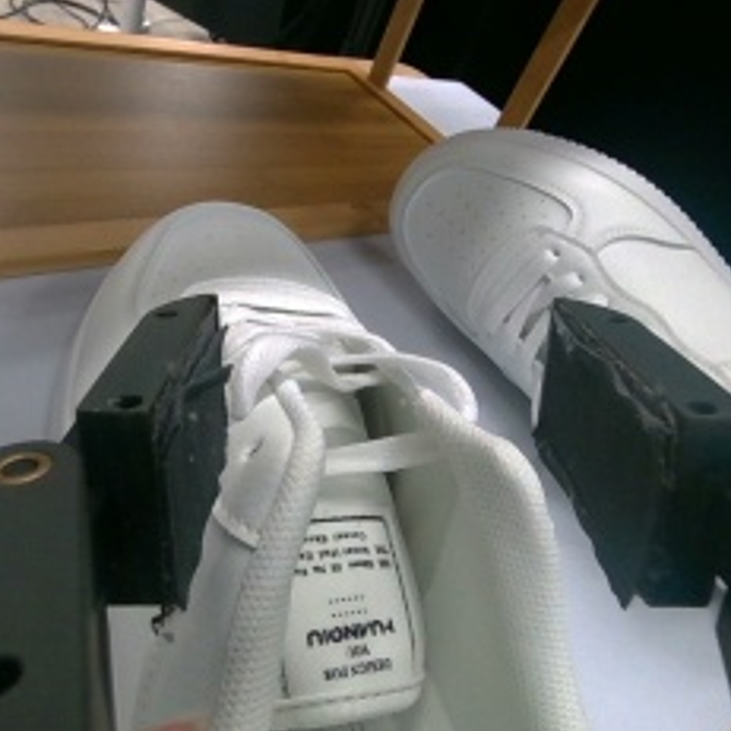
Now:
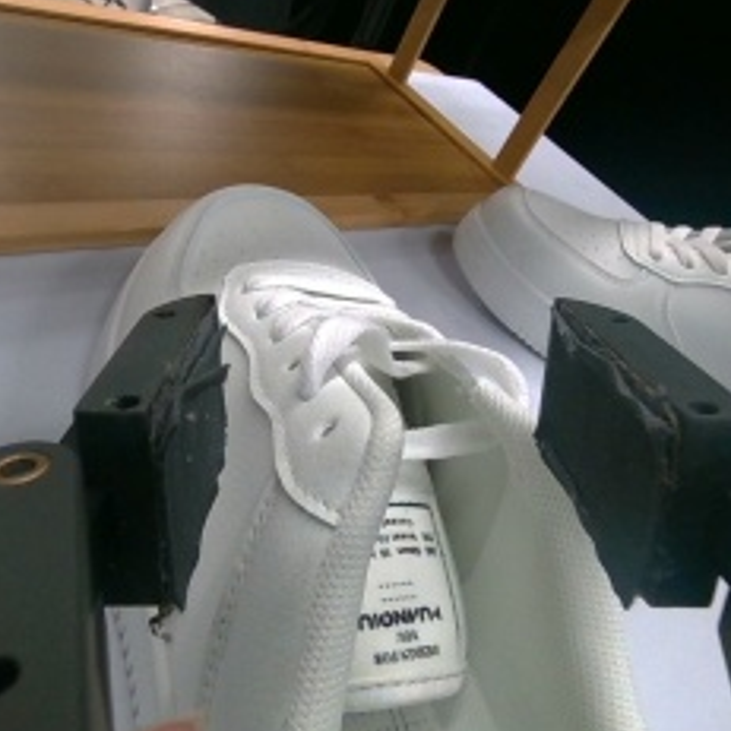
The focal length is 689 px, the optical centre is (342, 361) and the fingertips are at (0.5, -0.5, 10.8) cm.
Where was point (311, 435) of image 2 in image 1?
[239, 455]
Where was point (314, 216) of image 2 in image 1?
[278, 230]
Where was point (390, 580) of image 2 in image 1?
[340, 595]
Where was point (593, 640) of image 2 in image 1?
[535, 650]
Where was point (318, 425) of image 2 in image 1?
[246, 445]
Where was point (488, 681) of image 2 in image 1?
[447, 691]
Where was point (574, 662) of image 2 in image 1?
[518, 673]
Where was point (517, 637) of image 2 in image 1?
[467, 649]
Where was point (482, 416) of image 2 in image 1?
[427, 428]
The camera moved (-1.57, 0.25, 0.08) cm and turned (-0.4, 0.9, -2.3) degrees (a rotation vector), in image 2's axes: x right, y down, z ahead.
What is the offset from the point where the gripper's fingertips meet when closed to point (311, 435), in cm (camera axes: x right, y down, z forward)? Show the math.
Same point in image 1: (239, 455)
Lens distortion: small
With the camera's turn undone = (239, 455) rotated by (0.4, -0.9, 2.3) degrees = (224, 446)
Parallax in x = 224 - 311 = -87 px
Pixels from centre = 224 - 342 = -118 px
Depth = (focal length * move right - pixels from centre * move ahead) / parallax = (689 * (-1.57) - (-118) * 0.08) / (-87) = (-1081.73 - (-9.44)) / (-87) = -1072.29 / (-87) = 12.3 cm
Right of the camera = (x - centre x) * depth / focal length = (311 - 342) * 12.3 / 689 = -0.6 cm
Down from the camera = (y - centre y) * depth / focal length = (435 - 361) * 12.3 / 689 = 1.3 cm
From the fingertips = (right, down, depth) - fingertips = (-0.6, 1.3, 12.3) - (0.5, -0.5, 10.8) = (-1.1, 1.8, 1.5) cm
Between the fingers? no
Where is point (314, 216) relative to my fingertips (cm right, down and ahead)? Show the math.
Same point in image 1: (278, 230)
Lens distortion: small
With the camera's turn undone = (278, 230) rotated by (0.4, -0.9, 2.3) degrees = (272, 222)
Parallax in x = 272 - 314 = -42 px
Pixels from centre = 272 - 342 = -70 px
Depth = (focal length * move right - pixels from centre * move ahead) / parallax = (689 * (-1.57) - (-70) * 0.08) / (-42) = (-1081.73 - (-5.6)) / (-42) = -1076.13 / (-42) = 25.6 cm
Right of the camera = (x - centre x) * depth / focal length = (314 - 342) * 25.6 / 689 = -1.0 cm
Down from the camera = (y - centre y) * depth / focal length = (216 - 361) * 25.6 / 689 = -5.4 cm
From the fingertips = (right, down, depth) - fingertips = (-1.0, -5.4, 25.6) - (0.5, -0.5, 10.8) = (-1.5, -4.9, 14.8) cm
Between the fingers? no
